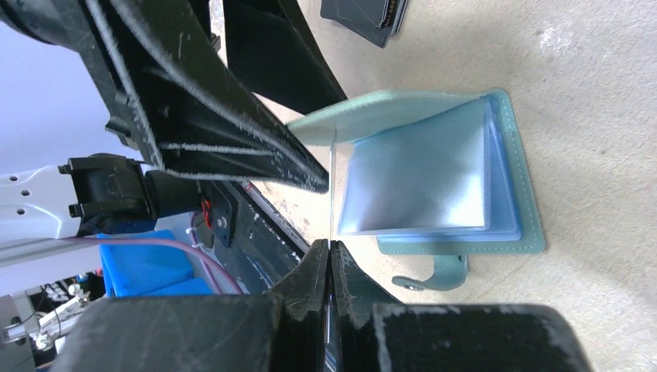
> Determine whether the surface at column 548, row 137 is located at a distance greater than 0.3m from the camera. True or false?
False.
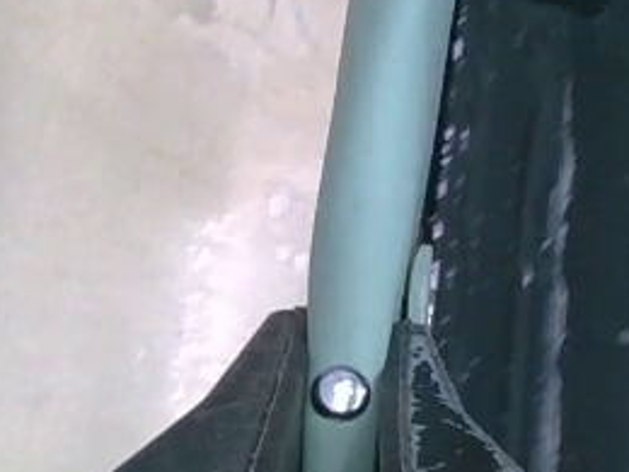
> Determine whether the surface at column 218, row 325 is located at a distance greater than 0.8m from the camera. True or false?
False.
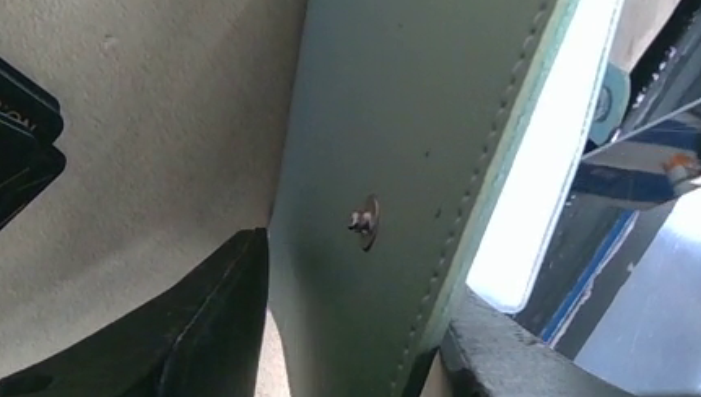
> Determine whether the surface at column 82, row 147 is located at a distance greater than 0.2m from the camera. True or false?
False.
